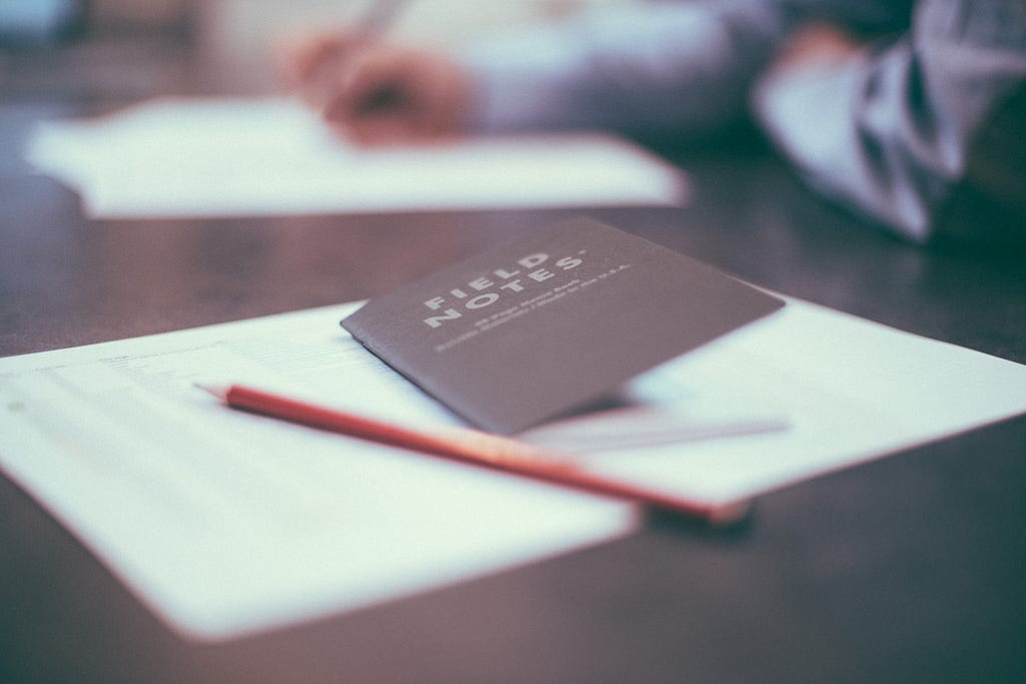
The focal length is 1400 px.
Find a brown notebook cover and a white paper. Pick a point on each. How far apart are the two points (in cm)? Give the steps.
Brown notebook cover: at (551, 321), depth ≈ 40.1 cm
White paper: at (324, 165), depth ≈ 70.0 cm
Difference in the image plane ≈ 13.4 cm
Depth difference = 70.0 - 40.1 = 29.9 cm
Straight-line distance = √(difference in the image plane² + depth difference²) = √(13.4² + 29.9²) = 32.8 cm
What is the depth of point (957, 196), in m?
0.55
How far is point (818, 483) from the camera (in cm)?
36.8
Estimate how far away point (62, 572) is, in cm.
34.0
